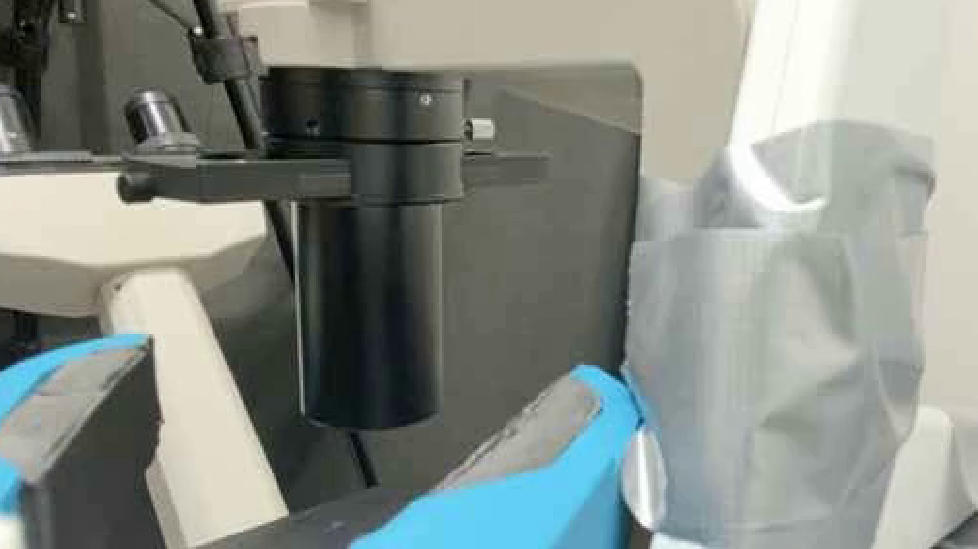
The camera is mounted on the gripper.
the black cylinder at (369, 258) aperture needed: 4 cm.
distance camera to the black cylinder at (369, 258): 25 cm.
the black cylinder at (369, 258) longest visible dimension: 7 cm.
